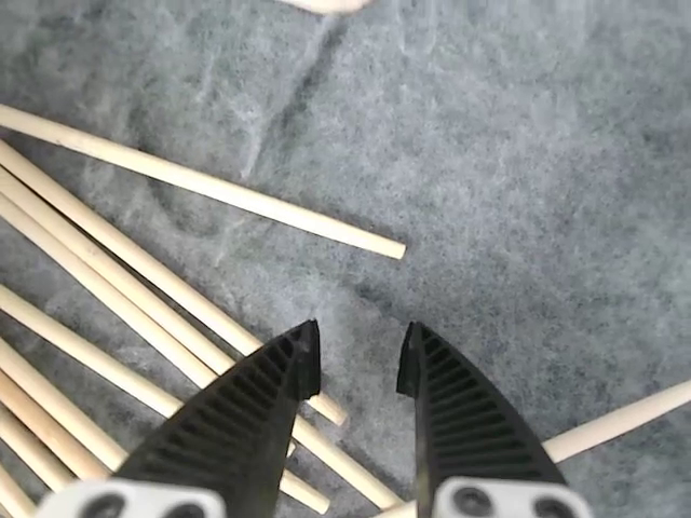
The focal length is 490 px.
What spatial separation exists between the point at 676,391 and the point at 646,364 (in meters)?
0.011

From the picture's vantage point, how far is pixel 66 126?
0.148 meters

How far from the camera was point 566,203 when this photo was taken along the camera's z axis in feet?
0.459

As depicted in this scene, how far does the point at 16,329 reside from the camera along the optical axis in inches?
5.97

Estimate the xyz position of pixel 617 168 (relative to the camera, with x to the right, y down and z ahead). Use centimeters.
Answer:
(7.8, -2.4, 13.9)

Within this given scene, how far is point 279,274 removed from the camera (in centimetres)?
14.6

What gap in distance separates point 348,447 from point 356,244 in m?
0.059

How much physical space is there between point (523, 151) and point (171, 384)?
12.4 centimetres

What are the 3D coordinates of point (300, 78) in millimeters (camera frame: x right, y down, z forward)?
(-12, -52, 145)

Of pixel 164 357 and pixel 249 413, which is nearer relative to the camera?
pixel 249 413

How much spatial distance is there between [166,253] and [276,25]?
0.248ft

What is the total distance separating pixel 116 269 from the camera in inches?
5.67

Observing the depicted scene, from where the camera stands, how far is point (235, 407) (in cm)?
9.3

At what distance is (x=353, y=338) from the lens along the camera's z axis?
14.4 centimetres

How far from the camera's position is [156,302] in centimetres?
14.3

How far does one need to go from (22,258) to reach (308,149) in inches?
3.73

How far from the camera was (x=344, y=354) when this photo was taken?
0.144 metres

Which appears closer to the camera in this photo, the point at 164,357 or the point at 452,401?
the point at 452,401

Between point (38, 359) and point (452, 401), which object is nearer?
point (452, 401)

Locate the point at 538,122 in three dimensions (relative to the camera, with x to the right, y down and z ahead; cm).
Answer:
(5.6, -3.8, 14.0)

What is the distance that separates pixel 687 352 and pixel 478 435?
0.085m
